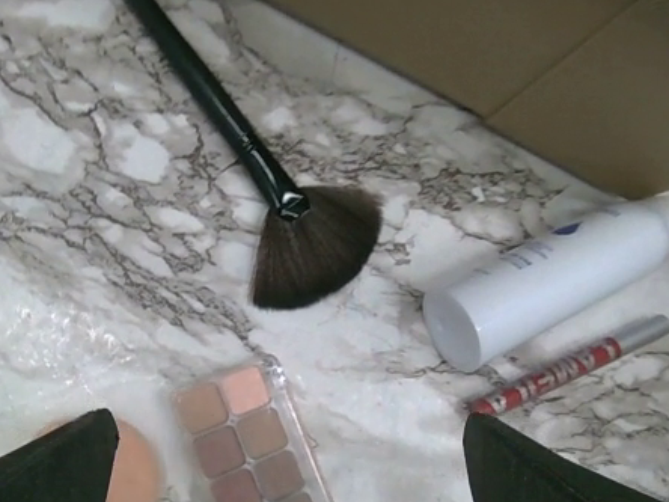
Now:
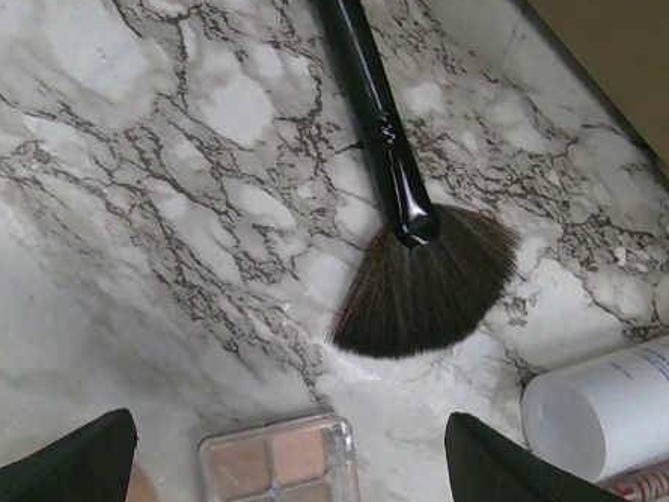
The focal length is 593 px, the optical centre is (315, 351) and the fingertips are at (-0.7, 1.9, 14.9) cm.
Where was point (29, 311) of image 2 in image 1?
[28, 324]
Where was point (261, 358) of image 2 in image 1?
[200, 326]
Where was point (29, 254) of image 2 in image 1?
[21, 285]
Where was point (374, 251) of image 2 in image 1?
[265, 231]
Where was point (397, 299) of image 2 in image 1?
[289, 261]
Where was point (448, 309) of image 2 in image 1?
[332, 261]
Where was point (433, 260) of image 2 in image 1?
[311, 227]
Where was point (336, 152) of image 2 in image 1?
[222, 170]
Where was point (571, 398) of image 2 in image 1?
[447, 303]
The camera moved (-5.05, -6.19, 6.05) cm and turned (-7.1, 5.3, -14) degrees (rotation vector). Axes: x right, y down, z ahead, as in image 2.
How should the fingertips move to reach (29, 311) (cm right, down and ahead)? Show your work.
Same point in image 1: (28, 324)
Lens distortion: small
Without the rotation = (28, 324) rotated by (7.1, -5.3, 14) degrees = (-24, 166)
Disparity in y = 166 - 311 = -145 px
Pixels from centre = 166 - 351 = -185 px
Depth = (focal length · move down - pixels from centre · move ahead) / disparity = (593 · (-6.19) - (-185) · 6.05) / (-145) = (-3670.67 - (-1119.25)) / (-145) = -2551.42 / (-145) = 17.6 cm
Right of the camera = (x - centre x) · depth / focal length = (29 - 315) · 17.6 / 593 = -8.5 cm
Down from the camera = (y - centre y) · depth / focal length = (311 - 351) · 17.6 / 593 = -1.2 cm
From the fingertips = (right, down, depth) - fingertips = (-8.5, -1.2, 17.6) - (-0.7, 1.9, 14.9) = (-7.8, -3.1, 2.7) cm
Between the fingers? no
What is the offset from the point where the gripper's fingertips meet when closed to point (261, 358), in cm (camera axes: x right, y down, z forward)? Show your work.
Same point in image 1: (200, 326)
Lens distortion: small
Without the rotation = (200, 326) rotated by (7.1, -5.3, 14) degrees = (159, 216)
Disparity in y = 216 - 358 = -142 px
Pixels from centre = 216 - 351 = -135 px
Depth = (focal length · move down - pixels from centre · move ahead) / disparity = (593 · (-6.19) - (-135) · 6.05) / (-142) = (-3670.67 - (-816.75)) / (-142) = -2853.92 / (-142) = 20.1 cm
Right of the camera = (x - centre x) · depth / focal length = (261 - 315) · 20.1 / 593 = -1.8 cm
Down from the camera = (y - centre y) · depth / focal length = (358 - 351) · 20.1 / 593 = 0.2 cm
From the fingertips = (right, down, depth) - fingertips = (-1.8, 0.2, 20.1) - (-0.7, 1.9, 14.9) = (-1.1, -1.7, 5.2) cm
Between the fingers? no
